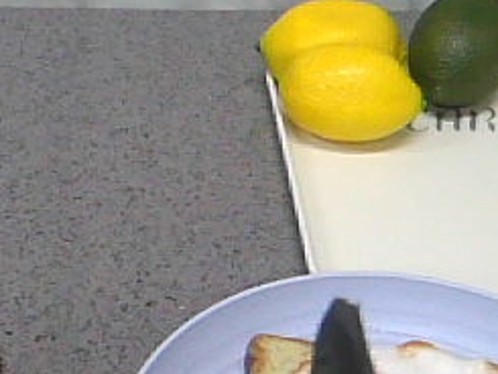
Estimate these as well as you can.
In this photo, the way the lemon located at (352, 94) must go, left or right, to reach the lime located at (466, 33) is right.
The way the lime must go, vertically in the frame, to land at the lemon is down.
